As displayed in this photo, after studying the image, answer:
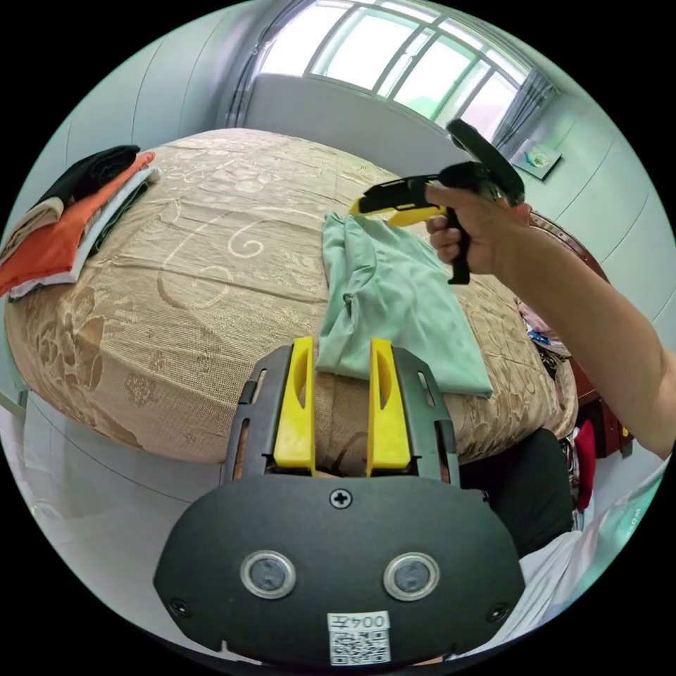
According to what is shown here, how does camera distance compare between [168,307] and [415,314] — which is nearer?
[168,307]

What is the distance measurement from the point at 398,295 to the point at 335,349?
0.527ft

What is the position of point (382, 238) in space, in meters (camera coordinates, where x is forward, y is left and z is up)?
(0.416, -0.098, 0.244)

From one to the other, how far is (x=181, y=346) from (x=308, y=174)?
0.704 meters

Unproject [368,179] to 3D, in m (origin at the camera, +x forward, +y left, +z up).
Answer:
(0.808, -0.149, 0.844)

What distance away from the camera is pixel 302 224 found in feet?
1.186

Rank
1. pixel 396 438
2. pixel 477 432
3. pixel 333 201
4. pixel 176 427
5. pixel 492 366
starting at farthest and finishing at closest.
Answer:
pixel 333 201, pixel 492 366, pixel 477 432, pixel 176 427, pixel 396 438

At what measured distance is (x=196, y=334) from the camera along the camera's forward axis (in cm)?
17.6

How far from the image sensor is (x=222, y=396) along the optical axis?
16.6cm

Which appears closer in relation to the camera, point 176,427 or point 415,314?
point 176,427

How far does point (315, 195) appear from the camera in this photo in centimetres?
46.5

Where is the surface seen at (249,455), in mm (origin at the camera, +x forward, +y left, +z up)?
(61, 32, -40)

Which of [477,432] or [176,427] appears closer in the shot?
[176,427]

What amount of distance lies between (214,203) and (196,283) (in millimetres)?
260

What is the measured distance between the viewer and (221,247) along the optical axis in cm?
25.6

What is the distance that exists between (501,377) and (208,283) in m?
0.584

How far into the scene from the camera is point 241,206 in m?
0.331

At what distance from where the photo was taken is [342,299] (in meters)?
0.261

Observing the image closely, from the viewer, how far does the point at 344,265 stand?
0.307m

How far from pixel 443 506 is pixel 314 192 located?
65.6cm

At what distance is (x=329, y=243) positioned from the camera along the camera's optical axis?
0.340 metres

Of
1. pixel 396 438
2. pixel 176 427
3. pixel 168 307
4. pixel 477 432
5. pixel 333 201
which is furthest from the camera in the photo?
pixel 333 201

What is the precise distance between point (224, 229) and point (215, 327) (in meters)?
0.213
